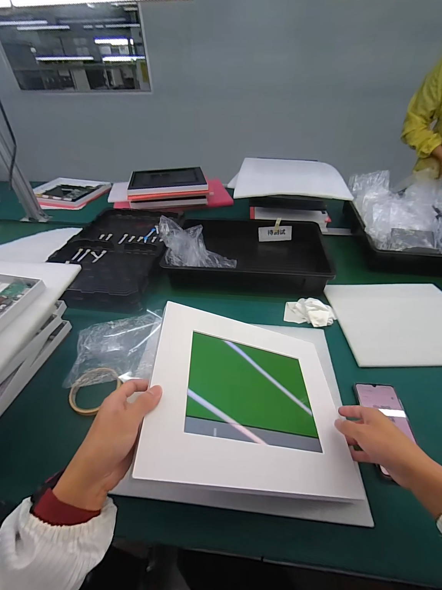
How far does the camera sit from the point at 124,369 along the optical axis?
0.509 meters

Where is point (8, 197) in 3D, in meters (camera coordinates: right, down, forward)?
(-0.856, -0.394, 1.053)

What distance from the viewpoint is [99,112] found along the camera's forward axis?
219.3 centimetres

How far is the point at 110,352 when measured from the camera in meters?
0.543

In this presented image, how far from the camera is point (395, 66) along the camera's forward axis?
1130 millimetres

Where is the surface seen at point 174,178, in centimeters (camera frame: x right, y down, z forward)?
(-18.8, -46.7, 105.1)

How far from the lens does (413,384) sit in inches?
18.69

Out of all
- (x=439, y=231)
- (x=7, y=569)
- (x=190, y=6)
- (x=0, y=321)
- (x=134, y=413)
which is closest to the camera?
(x=7, y=569)

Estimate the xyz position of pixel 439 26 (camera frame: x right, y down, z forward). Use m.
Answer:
(0.797, -0.976, 0.952)

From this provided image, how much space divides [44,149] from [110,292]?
198.6 centimetres

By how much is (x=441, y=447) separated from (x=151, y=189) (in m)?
1.041

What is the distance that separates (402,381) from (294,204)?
572mm

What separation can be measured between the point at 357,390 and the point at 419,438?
0.347 ft

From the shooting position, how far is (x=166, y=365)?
0.359 metres

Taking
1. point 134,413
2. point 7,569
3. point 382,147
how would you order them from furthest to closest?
point 382,147 → point 134,413 → point 7,569

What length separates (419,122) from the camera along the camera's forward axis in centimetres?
112.7

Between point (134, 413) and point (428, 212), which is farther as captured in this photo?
point (428, 212)

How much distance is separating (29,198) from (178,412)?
105.6 cm

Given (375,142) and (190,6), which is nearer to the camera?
(375,142)

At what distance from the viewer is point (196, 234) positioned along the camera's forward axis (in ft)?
2.369

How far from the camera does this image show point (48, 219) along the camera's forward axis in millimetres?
1015

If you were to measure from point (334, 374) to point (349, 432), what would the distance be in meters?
0.160
